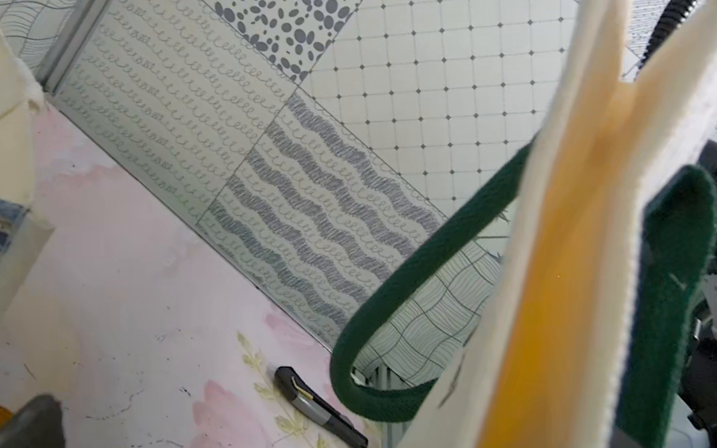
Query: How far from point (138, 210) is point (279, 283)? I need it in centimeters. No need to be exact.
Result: 28 cm
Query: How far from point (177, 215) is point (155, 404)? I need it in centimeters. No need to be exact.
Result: 34 cm
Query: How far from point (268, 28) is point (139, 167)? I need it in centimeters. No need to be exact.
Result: 32 cm
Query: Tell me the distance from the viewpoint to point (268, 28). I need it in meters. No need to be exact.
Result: 0.71 m
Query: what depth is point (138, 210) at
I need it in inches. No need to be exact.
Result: 27 in
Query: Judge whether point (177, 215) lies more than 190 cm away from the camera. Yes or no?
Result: No
